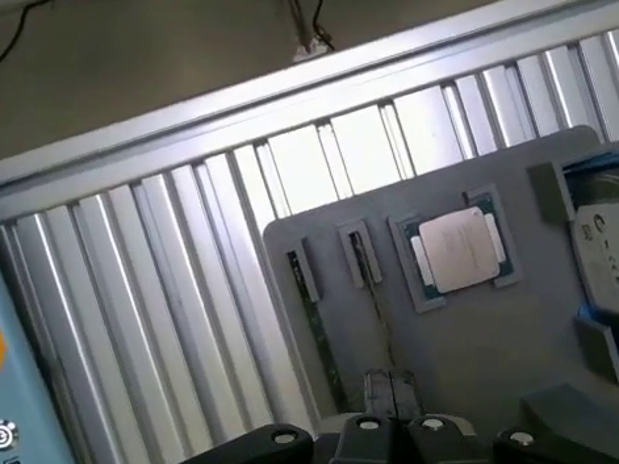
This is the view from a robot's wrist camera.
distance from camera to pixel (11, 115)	123.3cm
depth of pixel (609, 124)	30.0cm
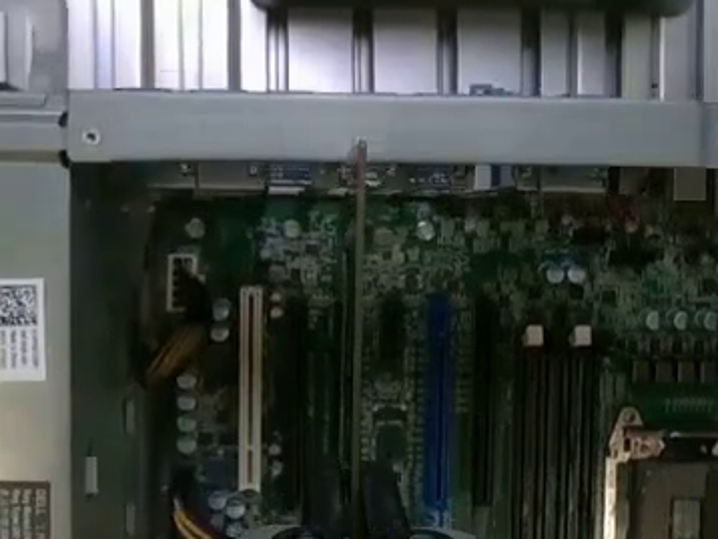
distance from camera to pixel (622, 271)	36.4cm
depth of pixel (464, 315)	35.6cm
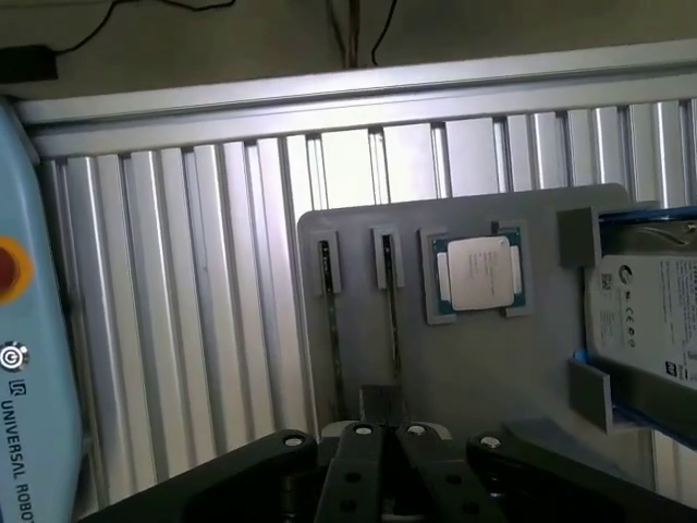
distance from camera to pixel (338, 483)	8.2cm
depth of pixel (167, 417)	27.7cm
